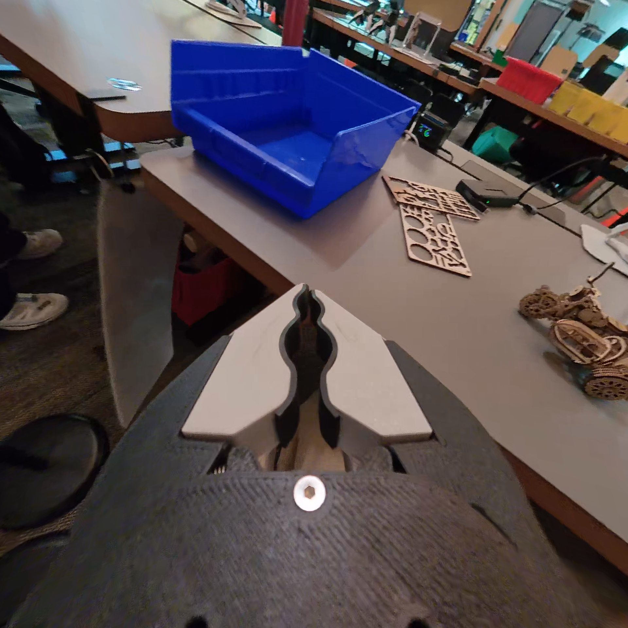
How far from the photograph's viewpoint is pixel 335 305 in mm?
116

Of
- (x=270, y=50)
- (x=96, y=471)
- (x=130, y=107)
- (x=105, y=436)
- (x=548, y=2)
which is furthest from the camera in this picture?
(x=548, y=2)

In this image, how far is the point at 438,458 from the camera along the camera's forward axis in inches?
2.36

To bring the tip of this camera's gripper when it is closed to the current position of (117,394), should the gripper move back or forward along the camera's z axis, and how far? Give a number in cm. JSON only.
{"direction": "forward", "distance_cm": 32.8}

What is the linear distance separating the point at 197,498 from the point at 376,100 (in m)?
0.560

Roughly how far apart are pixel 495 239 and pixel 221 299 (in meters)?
0.861

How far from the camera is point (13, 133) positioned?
917mm

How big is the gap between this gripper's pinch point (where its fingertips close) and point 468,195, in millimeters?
497

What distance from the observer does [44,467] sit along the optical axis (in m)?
0.620

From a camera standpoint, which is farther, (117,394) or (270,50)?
(117,394)

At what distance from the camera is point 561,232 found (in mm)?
541

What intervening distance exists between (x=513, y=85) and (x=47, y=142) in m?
2.360

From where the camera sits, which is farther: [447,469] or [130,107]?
[130,107]

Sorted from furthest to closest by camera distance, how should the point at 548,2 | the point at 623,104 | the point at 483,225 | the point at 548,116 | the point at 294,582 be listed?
the point at 548,2, the point at 623,104, the point at 548,116, the point at 483,225, the point at 294,582

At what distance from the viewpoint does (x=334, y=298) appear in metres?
0.262

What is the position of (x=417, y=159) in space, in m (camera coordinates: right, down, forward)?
(0.224, -0.333, 0.569)

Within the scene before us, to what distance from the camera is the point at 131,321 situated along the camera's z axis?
1.667ft

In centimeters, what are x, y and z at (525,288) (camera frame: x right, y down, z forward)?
(29.6, -3.6, 36.9)

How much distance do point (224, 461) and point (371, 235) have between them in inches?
13.00

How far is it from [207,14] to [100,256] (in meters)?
0.832

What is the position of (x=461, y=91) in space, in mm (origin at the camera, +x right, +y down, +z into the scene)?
(806, -1216, 1441)

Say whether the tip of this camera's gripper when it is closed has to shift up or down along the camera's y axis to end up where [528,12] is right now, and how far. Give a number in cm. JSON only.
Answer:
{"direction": "up", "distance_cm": 205.2}

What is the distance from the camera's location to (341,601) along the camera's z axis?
3.8 cm

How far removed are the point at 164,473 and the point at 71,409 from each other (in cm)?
95.5

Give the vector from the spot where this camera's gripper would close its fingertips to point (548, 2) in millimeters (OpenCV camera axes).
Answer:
(1523, -2011, 1562)

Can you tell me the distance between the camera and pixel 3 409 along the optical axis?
0.690 meters

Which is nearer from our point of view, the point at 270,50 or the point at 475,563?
the point at 475,563
